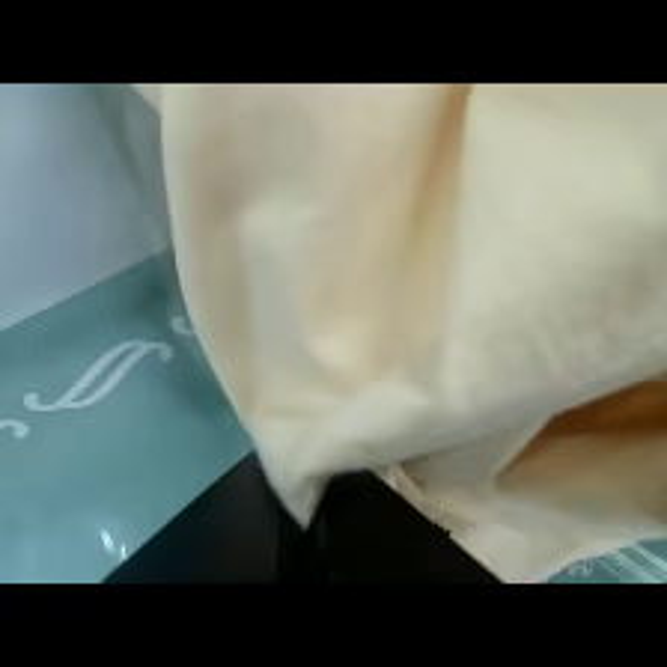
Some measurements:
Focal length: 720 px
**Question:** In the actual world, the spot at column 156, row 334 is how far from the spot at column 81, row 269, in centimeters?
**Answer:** About 2.0 centimeters apart.

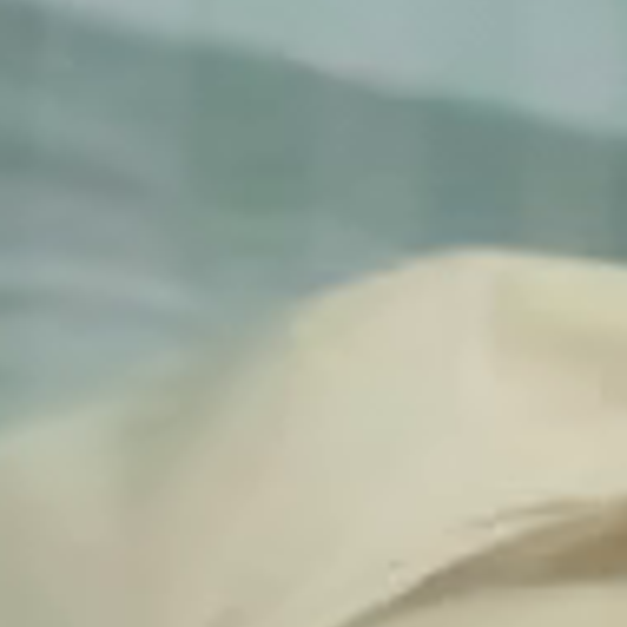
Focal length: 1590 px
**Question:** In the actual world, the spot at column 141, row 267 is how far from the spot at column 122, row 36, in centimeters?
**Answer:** About 4.7 centimeters apart.

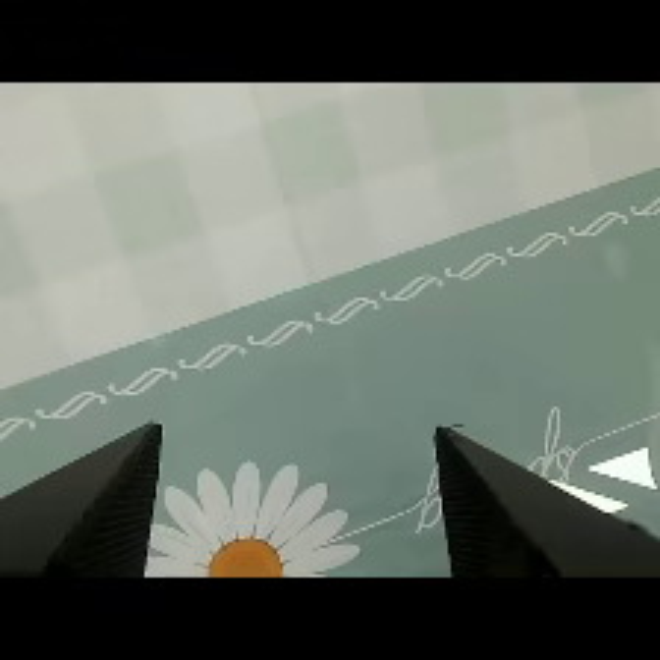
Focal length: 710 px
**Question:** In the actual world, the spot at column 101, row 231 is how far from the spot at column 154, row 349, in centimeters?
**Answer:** About 5.9 centimeters apart.

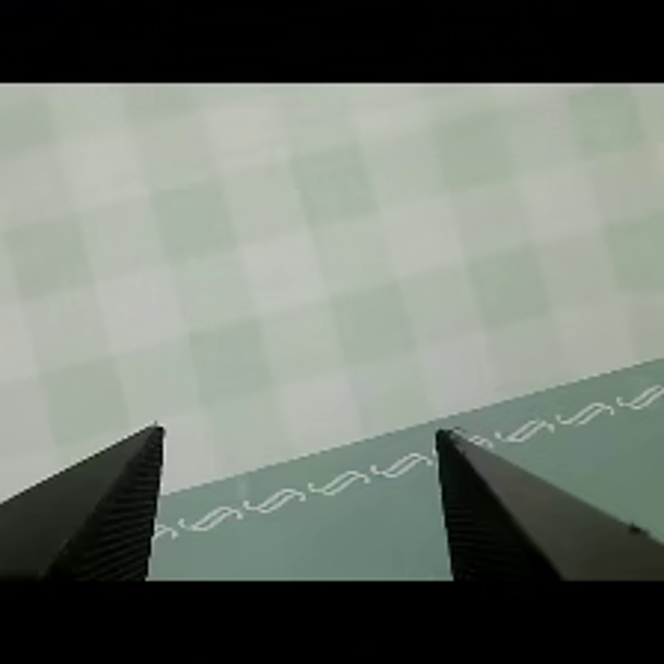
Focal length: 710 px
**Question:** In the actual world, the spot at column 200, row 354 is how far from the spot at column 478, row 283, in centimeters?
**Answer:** About 15.4 centimeters apart.

